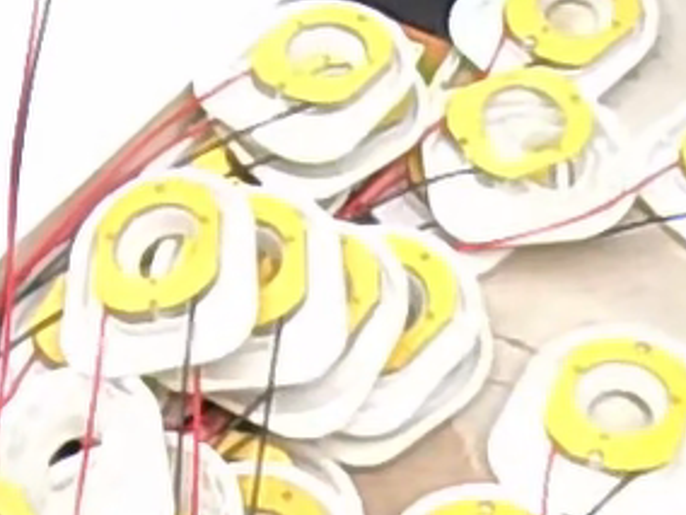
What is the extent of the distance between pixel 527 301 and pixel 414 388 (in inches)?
1.99

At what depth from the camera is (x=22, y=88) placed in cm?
37.5

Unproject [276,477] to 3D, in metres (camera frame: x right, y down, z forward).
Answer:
(-0.016, 0.051, 0.333)

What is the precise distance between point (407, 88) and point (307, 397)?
98 millimetres

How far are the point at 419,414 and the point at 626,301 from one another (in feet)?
0.23

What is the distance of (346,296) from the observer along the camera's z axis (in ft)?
1.13

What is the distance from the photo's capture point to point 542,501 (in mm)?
339

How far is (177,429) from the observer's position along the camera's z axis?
0.33 m

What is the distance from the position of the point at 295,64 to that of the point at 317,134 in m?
0.02

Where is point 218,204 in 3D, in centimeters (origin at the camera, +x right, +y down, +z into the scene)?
(-3.1, -1.3, 34.8)

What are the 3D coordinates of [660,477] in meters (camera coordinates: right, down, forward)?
(0.074, 0.051, 0.343)

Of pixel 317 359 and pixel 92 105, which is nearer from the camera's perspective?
pixel 317 359

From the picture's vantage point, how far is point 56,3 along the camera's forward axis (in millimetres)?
392

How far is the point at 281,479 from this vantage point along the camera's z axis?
13.09 inches

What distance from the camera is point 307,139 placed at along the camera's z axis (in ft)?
1.21

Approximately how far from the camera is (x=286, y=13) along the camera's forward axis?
1.283ft

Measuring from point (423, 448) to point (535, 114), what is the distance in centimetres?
9.8

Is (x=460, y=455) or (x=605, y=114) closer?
(x=460, y=455)

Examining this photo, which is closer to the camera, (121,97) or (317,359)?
(317,359)

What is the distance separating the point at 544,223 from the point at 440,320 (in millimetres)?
47

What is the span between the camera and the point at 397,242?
36.4cm
